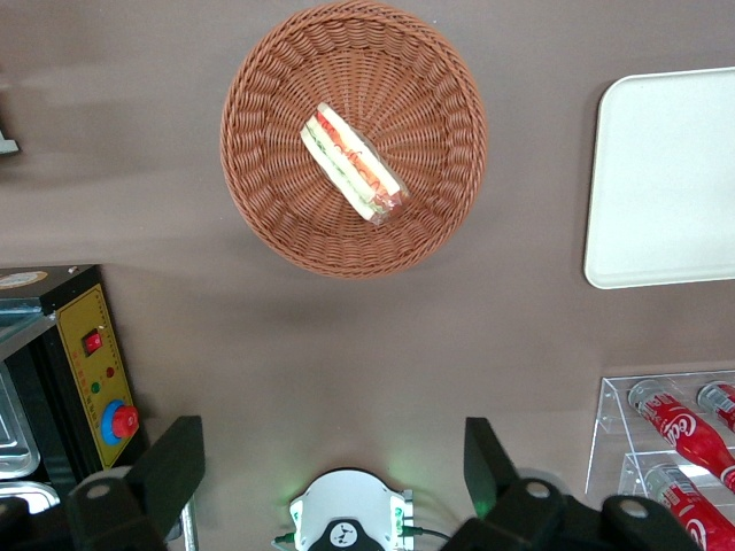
Q: How far away does pixel [613, 313] sit from the point where this was shot? I need it in mm. Roughly is fine. Just the number.
A: 627
Q: Let me know the depth of pixel [650, 117]. I need it in mm. Roughly is fine. Just the number.
A: 533
Q: Locate the yellow panel and estimate the distance from the camera (mm).
A: [94, 372], 559 millimeters
